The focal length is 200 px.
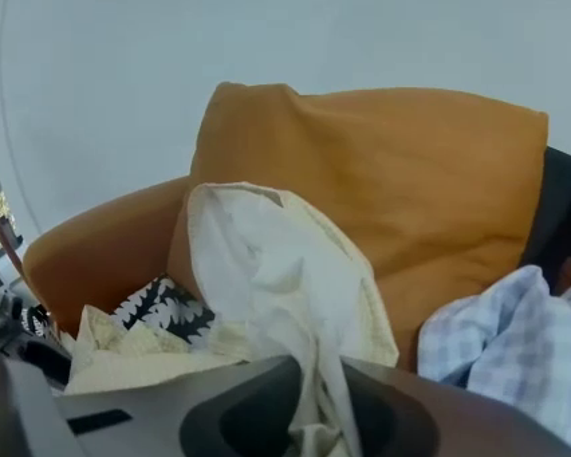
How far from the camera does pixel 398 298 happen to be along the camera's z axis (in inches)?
6.03

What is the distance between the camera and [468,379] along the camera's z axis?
0.074 metres

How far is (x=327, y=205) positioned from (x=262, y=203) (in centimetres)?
6.4

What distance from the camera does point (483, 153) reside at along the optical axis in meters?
0.131

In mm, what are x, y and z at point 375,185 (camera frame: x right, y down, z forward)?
(77, -39, 164)

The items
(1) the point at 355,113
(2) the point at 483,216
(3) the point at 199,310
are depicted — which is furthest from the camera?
(3) the point at 199,310

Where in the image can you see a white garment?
(270,267)

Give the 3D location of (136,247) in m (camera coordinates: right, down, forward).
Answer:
(-0.269, 0.026, 0.328)

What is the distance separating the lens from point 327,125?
0.190 meters

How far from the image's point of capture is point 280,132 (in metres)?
0.226

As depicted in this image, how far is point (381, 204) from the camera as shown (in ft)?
0.528

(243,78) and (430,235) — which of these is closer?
(430,235)

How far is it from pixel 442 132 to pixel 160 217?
421mm

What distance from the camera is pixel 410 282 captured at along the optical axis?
0.500 ft

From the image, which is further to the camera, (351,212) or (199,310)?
(199,310)

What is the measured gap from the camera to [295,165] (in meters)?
0.210

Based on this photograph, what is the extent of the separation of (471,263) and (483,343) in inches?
2.97

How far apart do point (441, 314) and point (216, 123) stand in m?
0.360
